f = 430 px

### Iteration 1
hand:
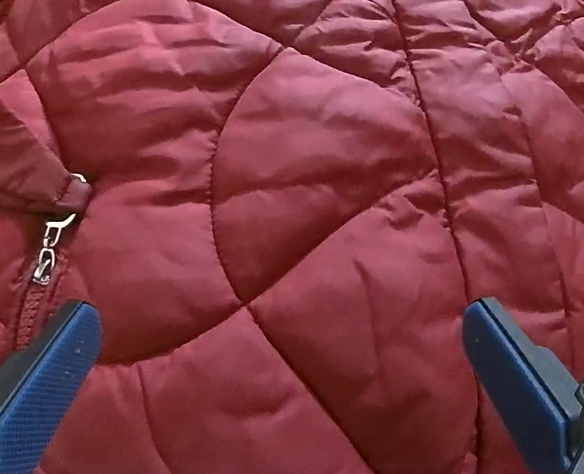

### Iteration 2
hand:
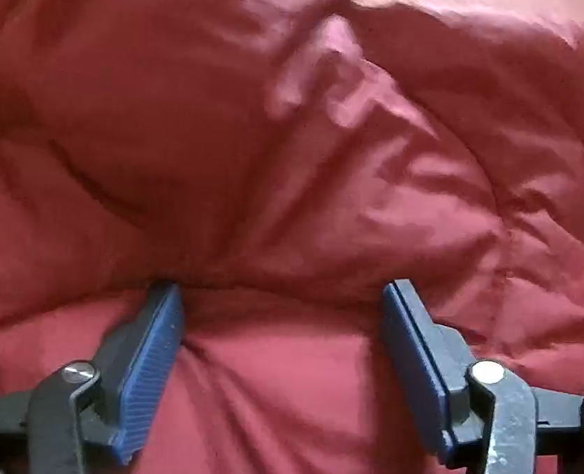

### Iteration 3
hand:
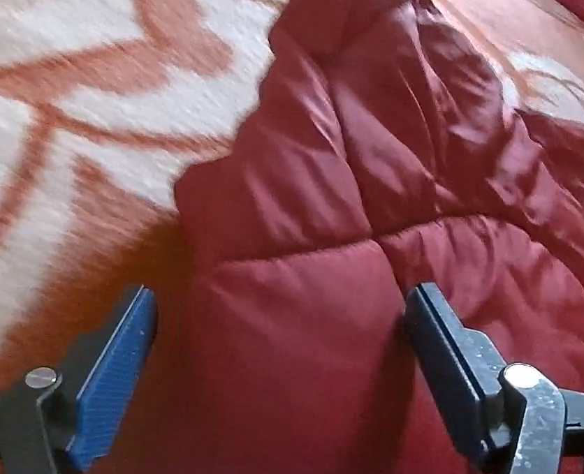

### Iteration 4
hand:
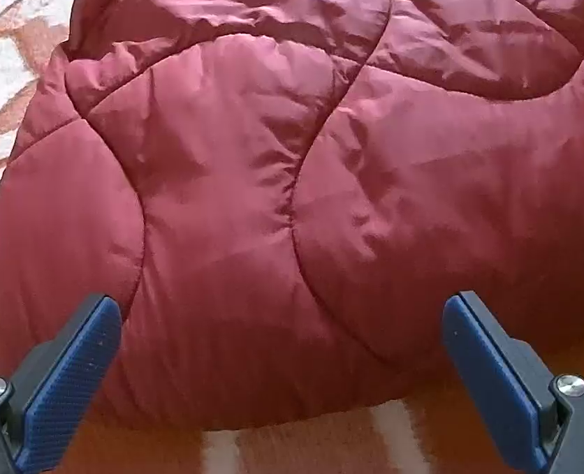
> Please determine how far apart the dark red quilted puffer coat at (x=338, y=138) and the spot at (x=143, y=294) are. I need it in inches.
~3.7 inches.
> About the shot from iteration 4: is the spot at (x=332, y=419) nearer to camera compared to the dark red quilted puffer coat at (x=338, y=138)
No.
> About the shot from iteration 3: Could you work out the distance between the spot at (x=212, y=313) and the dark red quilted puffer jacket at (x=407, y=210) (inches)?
~3.0 inches.
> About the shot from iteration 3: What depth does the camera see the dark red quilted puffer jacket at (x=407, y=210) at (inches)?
~5.8 inches.
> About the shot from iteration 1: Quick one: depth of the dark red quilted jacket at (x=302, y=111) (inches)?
~6.1 inches.
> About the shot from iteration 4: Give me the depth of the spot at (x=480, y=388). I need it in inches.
~3.5 inches.
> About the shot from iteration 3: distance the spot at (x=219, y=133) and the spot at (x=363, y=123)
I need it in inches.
~5.3 inches.
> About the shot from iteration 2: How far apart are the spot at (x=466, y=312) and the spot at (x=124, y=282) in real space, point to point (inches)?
~3.9 inches.
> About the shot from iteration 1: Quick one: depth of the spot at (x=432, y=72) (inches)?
~6.7 inches.
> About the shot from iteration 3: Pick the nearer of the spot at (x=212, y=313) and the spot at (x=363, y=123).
The spot at (x=212, y=313).
